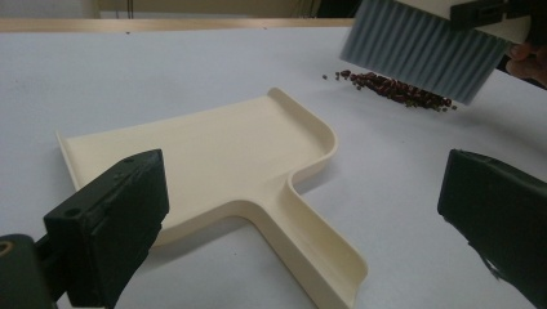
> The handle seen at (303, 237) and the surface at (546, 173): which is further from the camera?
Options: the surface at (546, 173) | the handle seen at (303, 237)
the surface at (546, 173)
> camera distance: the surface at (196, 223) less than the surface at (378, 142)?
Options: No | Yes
Yes
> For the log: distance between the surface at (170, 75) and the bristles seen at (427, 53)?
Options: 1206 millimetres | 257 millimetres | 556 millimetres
257 millimetres
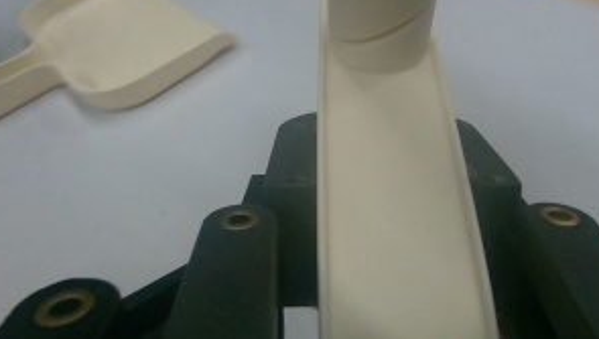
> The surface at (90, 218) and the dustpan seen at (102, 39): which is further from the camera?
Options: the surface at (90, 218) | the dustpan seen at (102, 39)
the dustpan seen at (102, 39)
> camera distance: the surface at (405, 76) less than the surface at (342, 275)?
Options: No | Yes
No
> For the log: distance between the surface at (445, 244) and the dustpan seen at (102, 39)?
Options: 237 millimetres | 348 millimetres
348 millimetres
